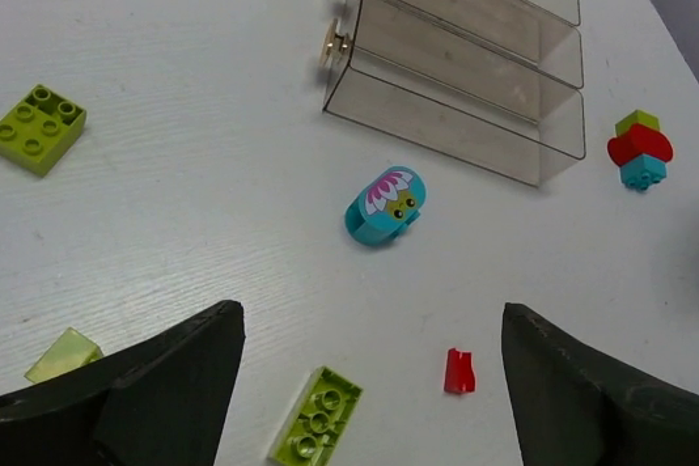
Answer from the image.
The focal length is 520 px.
The arm's lateral step to align the jaws with the lime green brick seen at 45,123 is 207 millimeters left.
The distance from the fingertips to the small red lego seen at 460,381 is 252 millimeters.
The forward offset of the lime green brick seen at 45,123 from the gripper's fingertips along the gripper's pointing direction is 178 millimeters.
